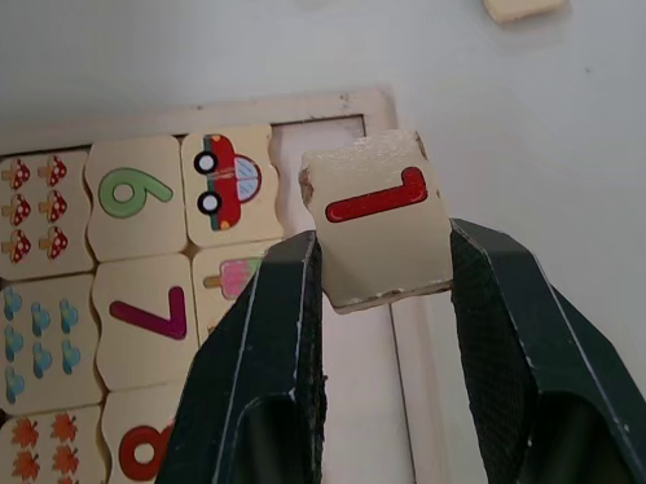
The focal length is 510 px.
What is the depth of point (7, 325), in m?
0.143
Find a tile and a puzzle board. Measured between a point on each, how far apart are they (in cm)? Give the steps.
Tile: pixel (372, 196), depth: about 10.0 cm
Puzzle board: pixel (45, 322), depth: about 14.4 cm
Gap in the image plane: about 9.6 cm
Depth gap = 14.4 - 10.0 = 4.4 cm
Distance = sqrt(gap in the image plane^2 + depth gap^2) = sqrt(9.6^2 + 4.4^2) = 10.6 cm
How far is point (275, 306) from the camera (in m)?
0.073
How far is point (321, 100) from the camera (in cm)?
16.1
